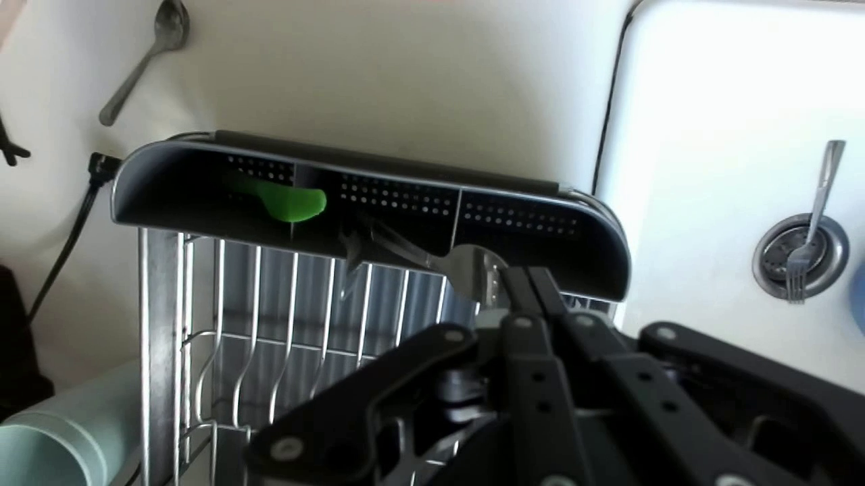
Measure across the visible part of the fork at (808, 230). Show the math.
Actual span ≈ 20.4 cm
Edges: (789, 302), (832, 140)
Span in the image = √((832 - 789)² + (302 - 140)²) = 168 px
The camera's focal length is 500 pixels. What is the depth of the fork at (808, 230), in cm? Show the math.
Distance from the camera = focal length × actual span / span in the image = 500 × 20.4 / 168 = 60.7 cm
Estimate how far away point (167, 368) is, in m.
0.39
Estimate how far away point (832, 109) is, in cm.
56.5
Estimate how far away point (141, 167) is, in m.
0.29
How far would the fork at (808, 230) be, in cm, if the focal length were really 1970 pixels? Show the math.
Distance from the camera = focal length × actual span / span in the image = 1970 × 20.4 / 168 = 239.2 cm
